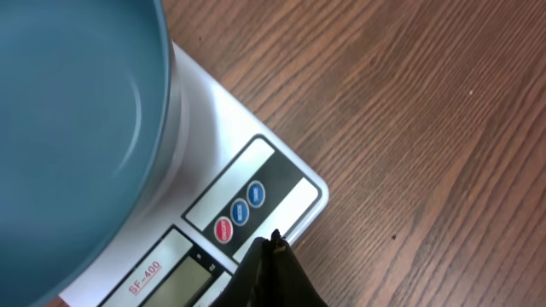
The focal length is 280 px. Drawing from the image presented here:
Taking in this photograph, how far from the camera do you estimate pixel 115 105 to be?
14.7cm

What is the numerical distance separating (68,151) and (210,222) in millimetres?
85

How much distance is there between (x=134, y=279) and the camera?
0.159 meters

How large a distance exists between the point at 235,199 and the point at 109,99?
88 millimetres

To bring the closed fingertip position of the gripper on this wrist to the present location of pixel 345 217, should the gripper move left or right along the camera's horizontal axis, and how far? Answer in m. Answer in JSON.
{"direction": "right", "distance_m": 0.049}

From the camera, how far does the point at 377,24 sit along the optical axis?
19.6 centimetres

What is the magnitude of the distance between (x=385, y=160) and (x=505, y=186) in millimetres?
87

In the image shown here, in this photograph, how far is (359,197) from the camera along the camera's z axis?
18.7 cm

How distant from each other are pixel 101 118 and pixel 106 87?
17 mm

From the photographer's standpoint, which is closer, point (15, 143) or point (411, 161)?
point (15, 143)

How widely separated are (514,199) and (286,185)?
0.161 metres

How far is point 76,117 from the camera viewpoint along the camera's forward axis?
0.147 metres

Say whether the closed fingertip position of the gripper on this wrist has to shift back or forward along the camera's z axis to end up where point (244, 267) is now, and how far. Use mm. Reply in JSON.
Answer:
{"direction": "back", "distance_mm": 23}

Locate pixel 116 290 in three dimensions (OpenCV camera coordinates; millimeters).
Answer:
(-91, 78, 158)

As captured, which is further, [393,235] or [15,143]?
[393,235]

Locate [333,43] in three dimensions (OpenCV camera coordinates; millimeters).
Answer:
(41, -77, 193)

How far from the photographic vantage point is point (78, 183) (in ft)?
0.477

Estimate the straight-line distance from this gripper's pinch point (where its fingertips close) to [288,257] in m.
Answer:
0.019

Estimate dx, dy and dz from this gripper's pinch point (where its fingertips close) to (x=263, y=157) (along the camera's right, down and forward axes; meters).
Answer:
(-0.006, -0.032, 0.071)

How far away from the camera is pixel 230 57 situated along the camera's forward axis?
0.624ft

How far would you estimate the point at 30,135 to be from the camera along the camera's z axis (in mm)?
146

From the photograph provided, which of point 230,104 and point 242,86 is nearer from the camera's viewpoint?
point 230,104

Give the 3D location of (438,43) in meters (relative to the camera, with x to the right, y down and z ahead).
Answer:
(0.117, -0.079, 0.196)

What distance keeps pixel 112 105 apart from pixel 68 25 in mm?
48

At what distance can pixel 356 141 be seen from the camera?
0.189 meters
